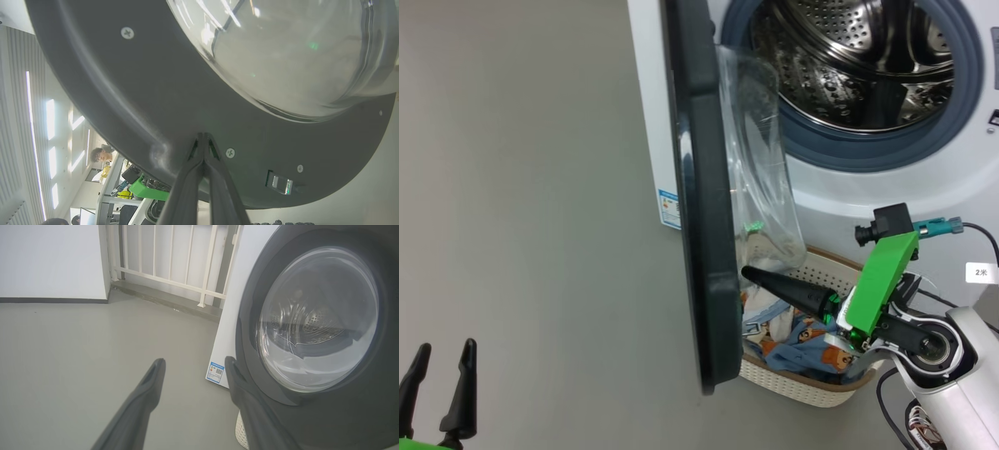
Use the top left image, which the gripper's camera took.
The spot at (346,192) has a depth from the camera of 17 inches.
